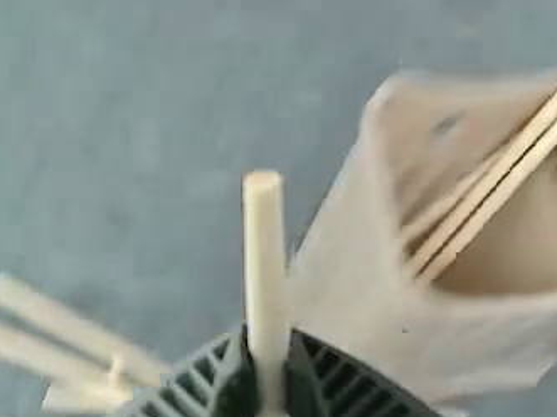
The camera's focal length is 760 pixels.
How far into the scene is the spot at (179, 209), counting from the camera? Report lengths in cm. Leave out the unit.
38
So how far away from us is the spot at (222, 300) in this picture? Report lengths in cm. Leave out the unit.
36
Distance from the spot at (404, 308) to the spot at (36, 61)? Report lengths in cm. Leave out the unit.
25
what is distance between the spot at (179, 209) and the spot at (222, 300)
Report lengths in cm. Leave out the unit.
5
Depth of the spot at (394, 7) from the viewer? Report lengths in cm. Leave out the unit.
45
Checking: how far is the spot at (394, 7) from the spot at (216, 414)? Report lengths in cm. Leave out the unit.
38
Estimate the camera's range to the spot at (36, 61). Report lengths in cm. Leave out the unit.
39
